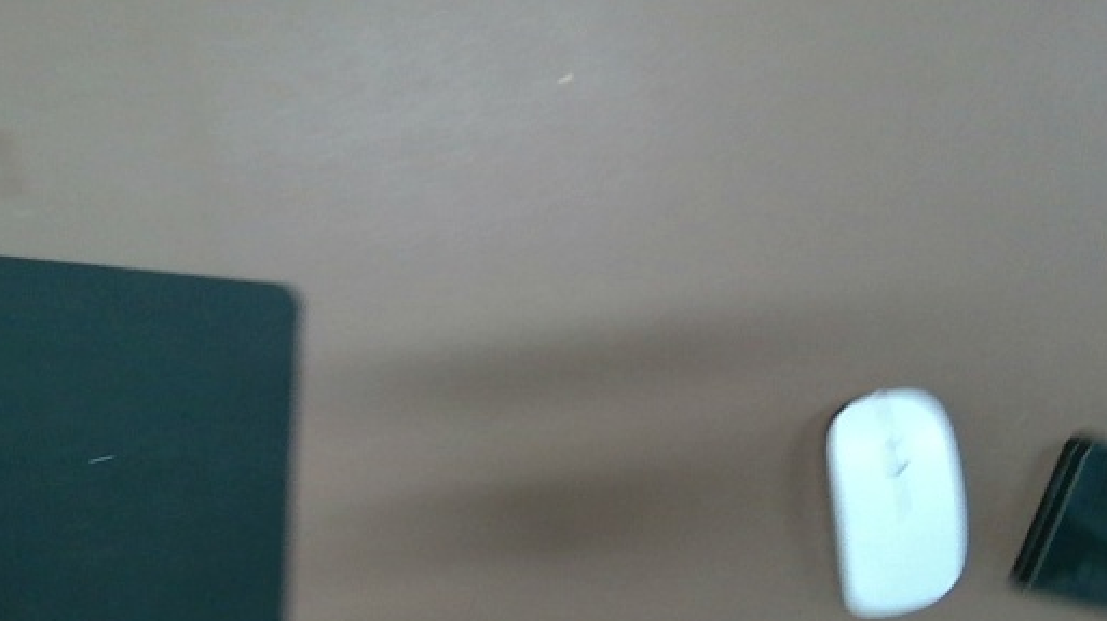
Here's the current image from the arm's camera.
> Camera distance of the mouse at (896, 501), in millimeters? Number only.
396
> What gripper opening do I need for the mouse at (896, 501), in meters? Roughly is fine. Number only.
0.06
